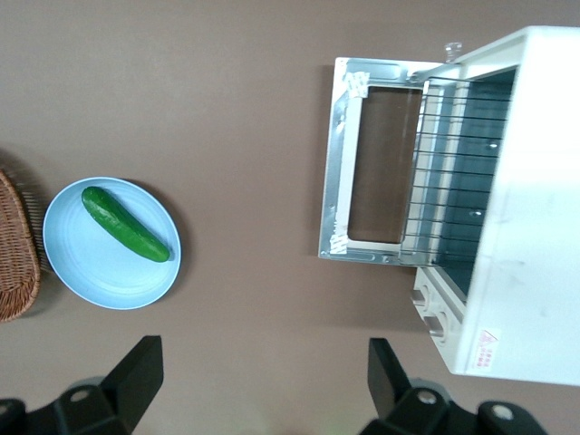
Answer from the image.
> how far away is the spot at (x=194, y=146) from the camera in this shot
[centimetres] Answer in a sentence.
Measured from the camera, the spot at (x=194, y=146) is 53.6 cm away.
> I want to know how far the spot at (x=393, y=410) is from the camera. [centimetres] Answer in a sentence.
The spot at (x=393, y=410) is at a depth of 9.0 cm.
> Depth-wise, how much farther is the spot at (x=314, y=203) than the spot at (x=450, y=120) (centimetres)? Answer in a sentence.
The camera's distance to the spot at (x=314, y=203) is greater than its distance to the spot at (x=450, y=120) by 8.6 cm.
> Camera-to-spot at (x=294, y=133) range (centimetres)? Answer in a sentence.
The distance from the camera to the spot at (x=294, y=133) is 52.7 cm.
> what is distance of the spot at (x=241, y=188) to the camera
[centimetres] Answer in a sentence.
The distance from the camera to the spot at (x=241, y=188) is 55.1 cm.
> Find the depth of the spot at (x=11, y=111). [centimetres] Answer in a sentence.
Along the camera's viewing axis, the spot at (x=11, y=111) is 53.1 cm out.
